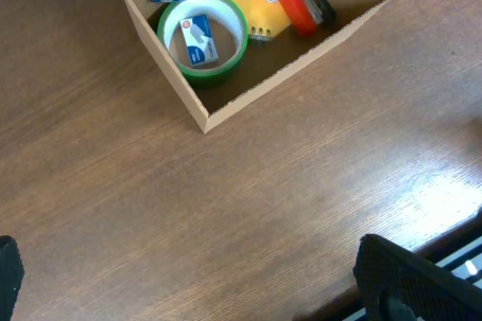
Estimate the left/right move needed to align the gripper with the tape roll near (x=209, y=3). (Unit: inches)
Right: 0.7 in
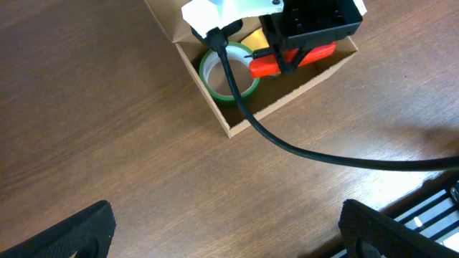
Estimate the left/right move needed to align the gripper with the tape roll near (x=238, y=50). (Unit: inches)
Right: 0.5 in
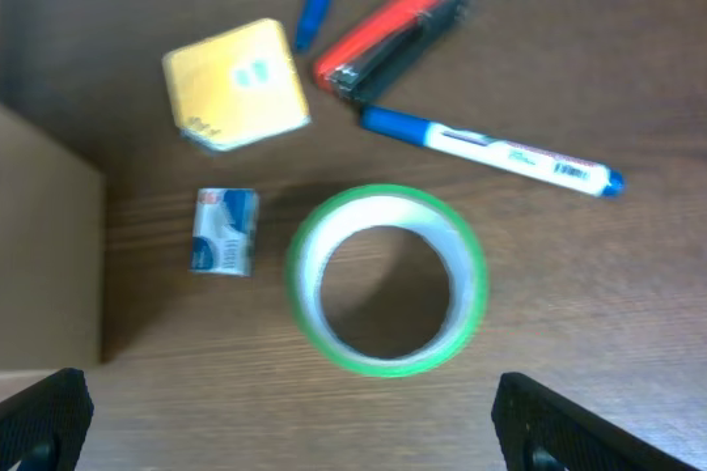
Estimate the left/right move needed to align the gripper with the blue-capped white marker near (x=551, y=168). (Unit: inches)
Right: 5.4 in
